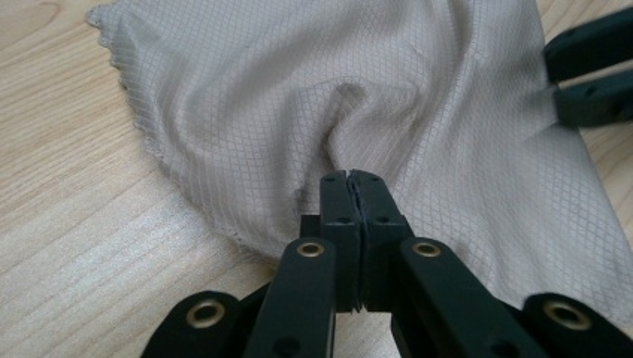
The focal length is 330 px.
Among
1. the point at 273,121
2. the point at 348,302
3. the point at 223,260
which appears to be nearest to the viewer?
the point at 348,302

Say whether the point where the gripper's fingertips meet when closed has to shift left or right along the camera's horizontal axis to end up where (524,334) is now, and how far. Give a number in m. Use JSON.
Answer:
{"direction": "right", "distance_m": 0.021}

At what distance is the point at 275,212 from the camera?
10.8 cm

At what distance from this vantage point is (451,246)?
0.340 feet

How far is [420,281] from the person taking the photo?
60mm

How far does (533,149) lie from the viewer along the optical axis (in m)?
0.15

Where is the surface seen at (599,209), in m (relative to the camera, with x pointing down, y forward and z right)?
(0.013, 0.136, 0.120)

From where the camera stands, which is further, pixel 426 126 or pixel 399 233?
pixel 426 126

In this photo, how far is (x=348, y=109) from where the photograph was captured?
12.6 cm

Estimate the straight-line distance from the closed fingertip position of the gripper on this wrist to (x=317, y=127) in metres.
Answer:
0.03

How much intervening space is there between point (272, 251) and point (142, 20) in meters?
0.13

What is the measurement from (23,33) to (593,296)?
0.24 meters

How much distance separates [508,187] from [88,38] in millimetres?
190

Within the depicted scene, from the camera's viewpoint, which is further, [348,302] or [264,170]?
[264,170]

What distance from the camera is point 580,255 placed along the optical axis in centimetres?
12.9

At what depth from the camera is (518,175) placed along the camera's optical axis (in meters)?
0.14

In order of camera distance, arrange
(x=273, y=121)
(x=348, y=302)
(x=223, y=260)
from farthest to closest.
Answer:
1. (x=273, y=121)
2. (x=223, y=260)
3. (x=348, y=302)

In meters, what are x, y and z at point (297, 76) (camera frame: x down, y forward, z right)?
(-0.047, 0.149, -0.009)

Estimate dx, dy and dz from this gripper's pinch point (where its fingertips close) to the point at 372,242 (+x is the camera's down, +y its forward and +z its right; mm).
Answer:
(7, -37, 4)

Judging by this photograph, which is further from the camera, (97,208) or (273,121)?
(273,121)

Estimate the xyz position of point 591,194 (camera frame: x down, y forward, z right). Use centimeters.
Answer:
(0.7, 13.8, 11.8)

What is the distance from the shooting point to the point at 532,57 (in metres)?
0.17

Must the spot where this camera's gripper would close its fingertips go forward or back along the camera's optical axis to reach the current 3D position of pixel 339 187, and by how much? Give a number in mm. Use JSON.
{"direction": "back", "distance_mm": 19}

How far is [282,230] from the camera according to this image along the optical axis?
0.10 m

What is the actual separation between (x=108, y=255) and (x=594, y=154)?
210mm

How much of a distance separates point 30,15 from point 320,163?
0.15 metres

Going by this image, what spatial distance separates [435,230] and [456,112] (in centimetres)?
6.0
